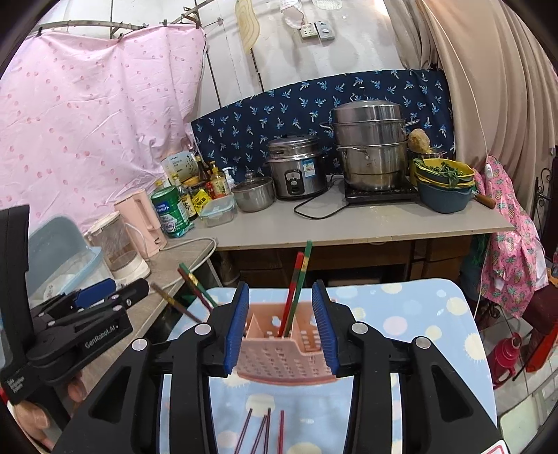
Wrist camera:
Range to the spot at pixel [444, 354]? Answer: About 25.1 centimeters.
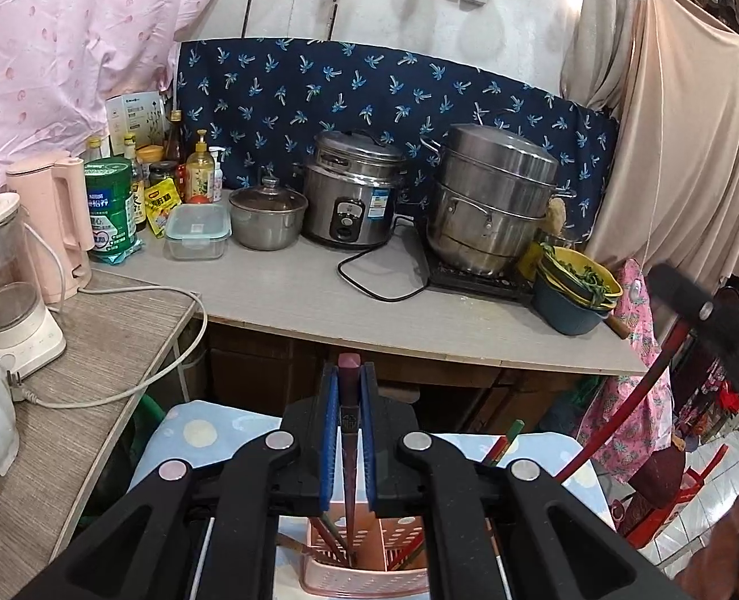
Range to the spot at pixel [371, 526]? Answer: About 27.6 centimeters.
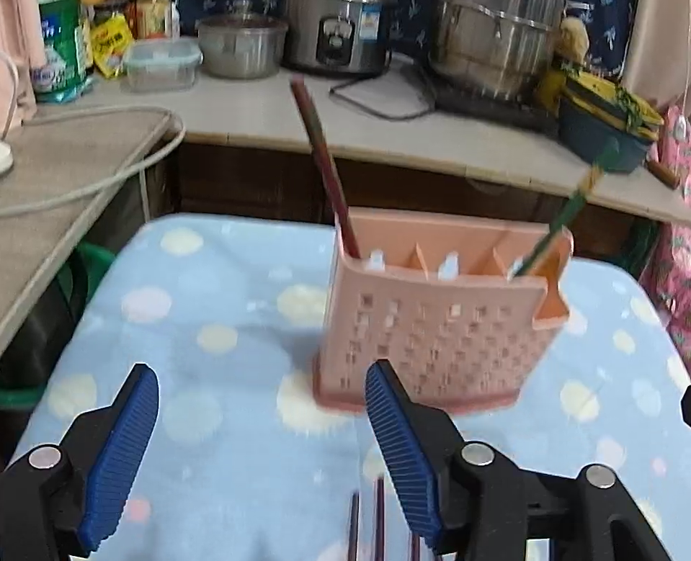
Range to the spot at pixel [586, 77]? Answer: About 81.5 centimeters.
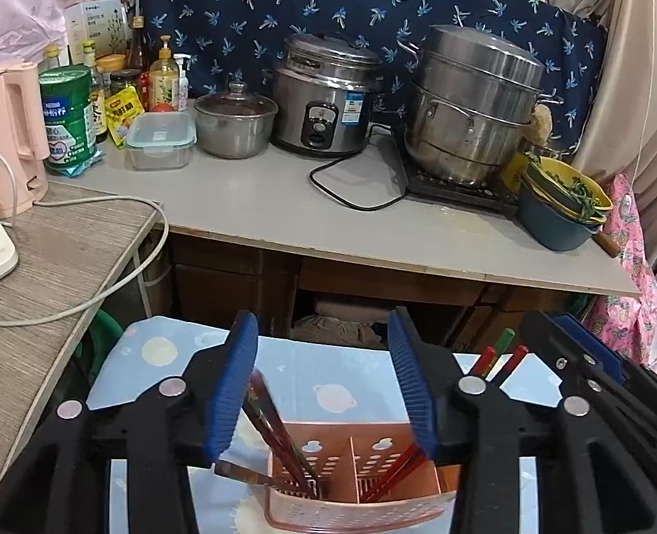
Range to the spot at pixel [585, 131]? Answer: About 86.1 centimeters.
